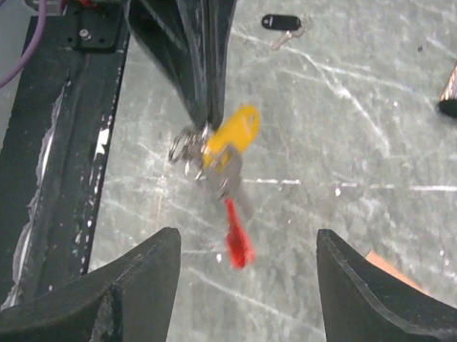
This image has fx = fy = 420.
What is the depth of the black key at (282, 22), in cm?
51.9
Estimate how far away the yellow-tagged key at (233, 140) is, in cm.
22.9
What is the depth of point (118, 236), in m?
0.43
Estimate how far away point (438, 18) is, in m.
0.51
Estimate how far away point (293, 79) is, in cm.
49.0
